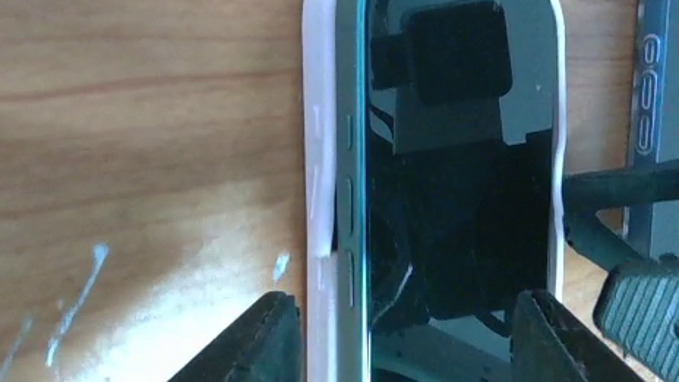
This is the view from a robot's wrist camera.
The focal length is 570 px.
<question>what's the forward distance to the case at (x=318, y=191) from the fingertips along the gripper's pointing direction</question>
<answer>29 millimetres.</answer>
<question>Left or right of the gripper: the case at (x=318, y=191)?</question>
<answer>I'm going with left.</answer>
